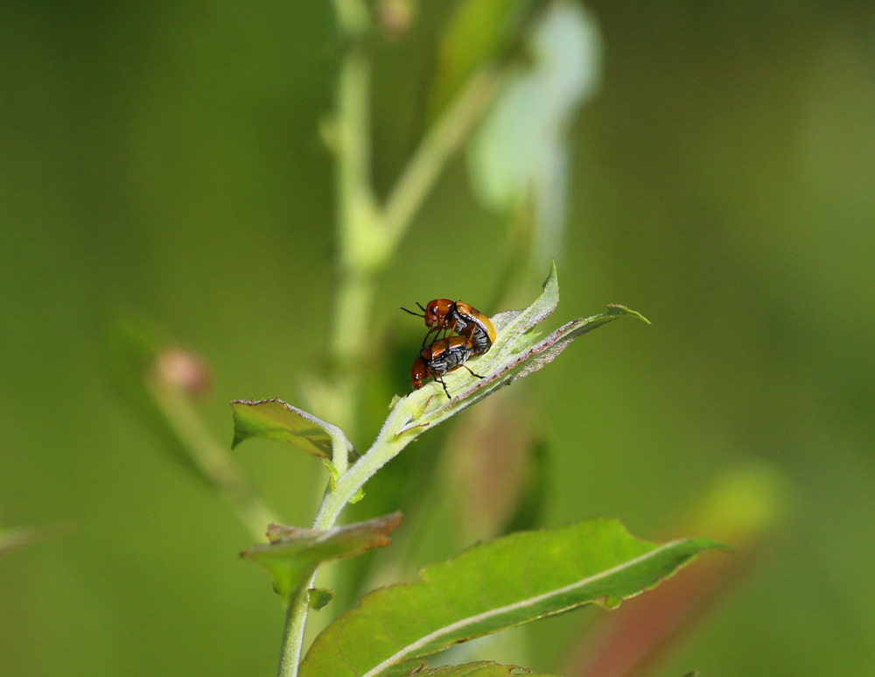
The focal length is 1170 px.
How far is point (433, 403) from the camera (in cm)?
10.3
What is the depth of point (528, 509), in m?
0.154
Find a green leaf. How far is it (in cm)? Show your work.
Pixel: (499, 360)
Edges: (394, 428), (617, 305)
Span in the image = sqrt((617 - 394)^2 + (428 - 305)^2) = 255 px
Actual span: about 2.2 cm
Depth = focal length * actual span / span in the image = 1170 * 2.2 / 255 = 10.1 cm
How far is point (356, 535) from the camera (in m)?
0.088
